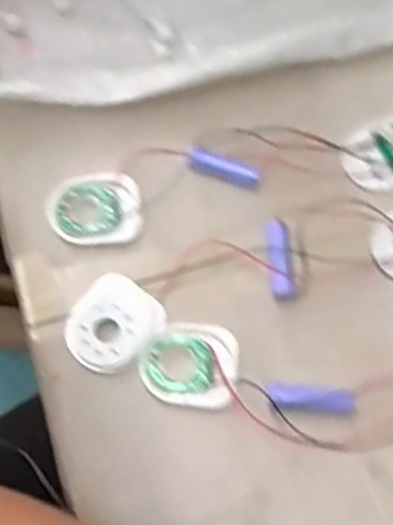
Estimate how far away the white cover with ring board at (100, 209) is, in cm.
44.2
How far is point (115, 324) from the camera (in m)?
0.410
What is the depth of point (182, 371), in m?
0.404
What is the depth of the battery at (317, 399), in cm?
40.1
